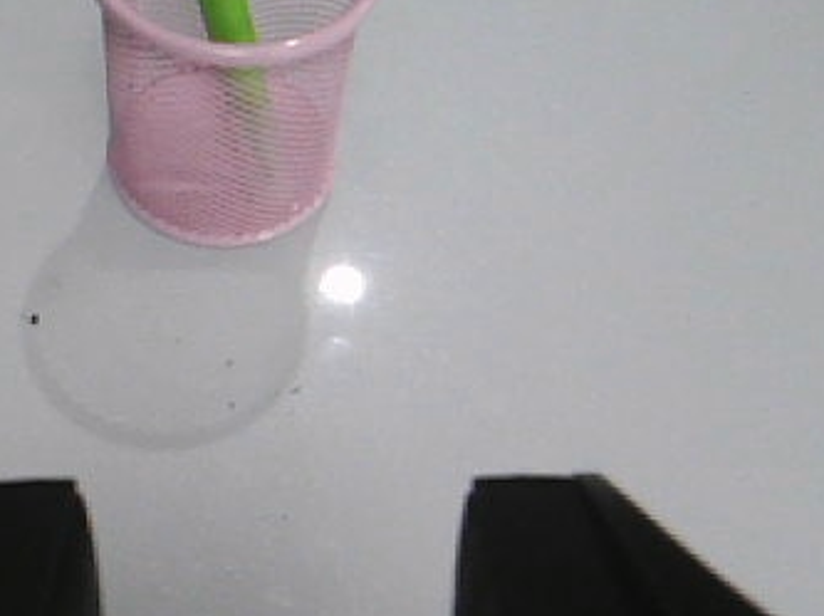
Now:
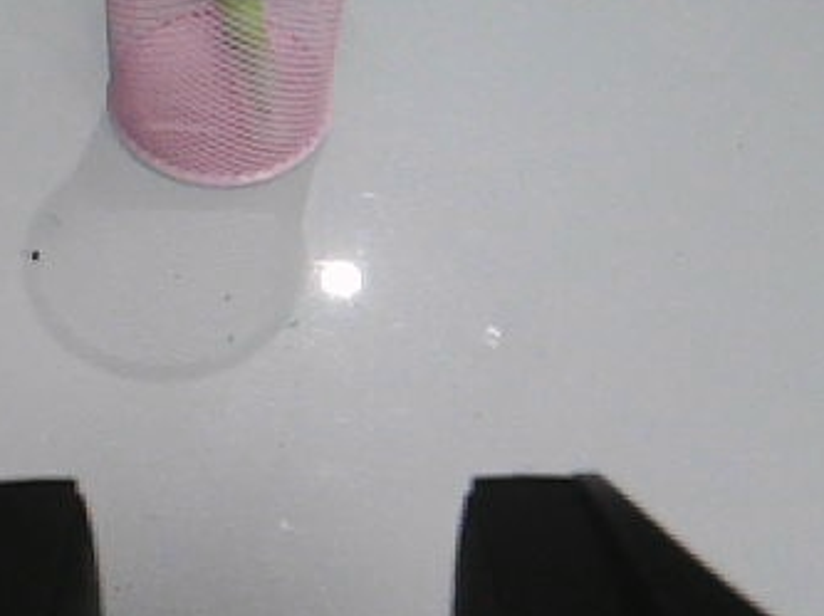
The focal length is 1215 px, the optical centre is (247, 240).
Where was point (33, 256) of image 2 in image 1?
[32, 319]
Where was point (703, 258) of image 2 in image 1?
[713, 322]
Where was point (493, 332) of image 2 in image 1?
[499, 399]
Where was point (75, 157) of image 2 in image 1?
[75, 214]
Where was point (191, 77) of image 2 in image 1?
[193, 142]
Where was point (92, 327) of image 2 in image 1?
[92, 394]
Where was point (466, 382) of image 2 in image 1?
[471, 452]
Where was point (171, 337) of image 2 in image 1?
[172, 404]
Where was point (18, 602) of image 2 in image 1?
on the gripper
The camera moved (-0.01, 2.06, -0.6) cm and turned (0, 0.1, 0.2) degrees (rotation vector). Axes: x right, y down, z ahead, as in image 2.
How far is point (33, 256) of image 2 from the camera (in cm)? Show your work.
Same point in image 1: (32, 319)
Lens distortion: small
Without the rotation = (32, 319) rotated by (0, -0.1, -0.2) degrees = (30, 320)
Shift in y = 320 − 256 = 64 px
Pixels from centre = 320 − 240 = 80 px
Depth = (focal length × move down − pixels from centre × move ahead) ÷ shift = (1215 × 2.06 − 80 × (-0.6)) ÷ 64 = (2502.9 − (-48)) ÷ 64 = 2550.9 ÷ 64 = 39.9 cm
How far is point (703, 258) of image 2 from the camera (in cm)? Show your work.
Same point in image 1: (713, 322)
Lens distortion: small
Without the rotation = (713, 322) rotated by (0, -0.1, -0.2) degrees = (711, 320)
Shift in y = 320 − 258 = 62 px
Pixels from centre = 320 − 240 = 80 px
Depth = (focal length × move down − pixels from centre × move ahead) ÷ shift = (1215 × 2.06 − 80 × (-0.6)) ÷ 62 = (2502.9 − (-48)) ÷ 62 = 2550.9 ÷ 62 = 41.1 cm
